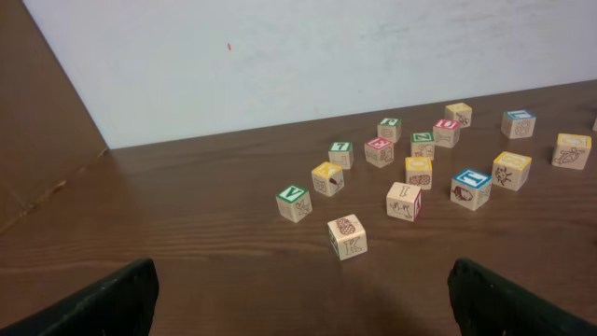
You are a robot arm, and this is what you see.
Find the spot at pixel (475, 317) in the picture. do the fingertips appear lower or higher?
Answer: In the picture, the fingertips appear higher than the spot at pixel (475, 317).
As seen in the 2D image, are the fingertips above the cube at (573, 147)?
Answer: Nope.
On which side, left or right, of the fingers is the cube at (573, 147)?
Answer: Right, no doubt.
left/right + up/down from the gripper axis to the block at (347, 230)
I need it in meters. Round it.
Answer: The sideways and vertical offset from the gripper's axis to the block at (347, 230) is 0.05 m to the right and 0.11 m down.
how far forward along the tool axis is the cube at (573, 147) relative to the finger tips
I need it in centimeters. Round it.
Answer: The cube at (573, 147): 25 cm.
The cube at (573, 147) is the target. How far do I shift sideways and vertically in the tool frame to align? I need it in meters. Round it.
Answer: To center the cube at (573, 147) on the tool axis, the gripper moves 0.31 m to the right and 0.06 m down.
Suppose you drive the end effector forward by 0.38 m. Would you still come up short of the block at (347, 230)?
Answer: Nope.
